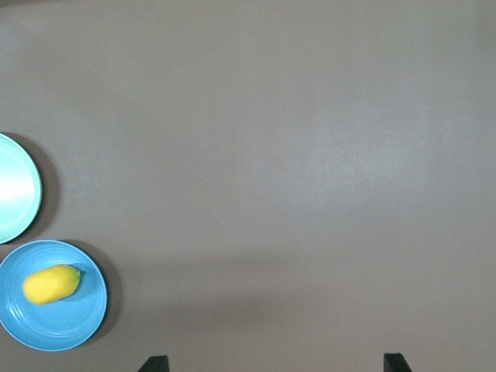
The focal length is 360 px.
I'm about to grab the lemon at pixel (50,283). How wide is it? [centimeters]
5.6 cm or so.

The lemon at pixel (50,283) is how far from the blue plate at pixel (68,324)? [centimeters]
Somewhere around 11.0 cm.

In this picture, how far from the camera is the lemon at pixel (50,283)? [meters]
Maybe 0.587 m.

